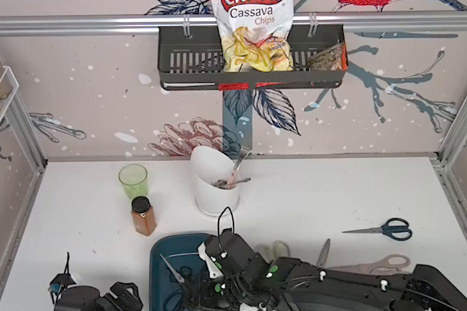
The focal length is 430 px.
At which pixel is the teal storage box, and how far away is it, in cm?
(171, 256), 100.6 cm
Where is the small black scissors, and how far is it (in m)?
(187, 302), 0.846 m
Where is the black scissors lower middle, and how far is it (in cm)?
(188, 304), 84.5 cm
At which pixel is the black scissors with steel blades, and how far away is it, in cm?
(324, 254), 102.4 cm
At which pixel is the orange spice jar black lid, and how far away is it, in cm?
(145, 221), 102.8 cm
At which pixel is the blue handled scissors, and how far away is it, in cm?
(398, 228), 106.7 cm
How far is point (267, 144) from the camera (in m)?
1.245
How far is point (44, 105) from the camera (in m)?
1.142
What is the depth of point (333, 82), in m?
0.924
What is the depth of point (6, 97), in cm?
91.6
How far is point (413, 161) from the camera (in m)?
1.217
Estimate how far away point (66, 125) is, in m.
1.201
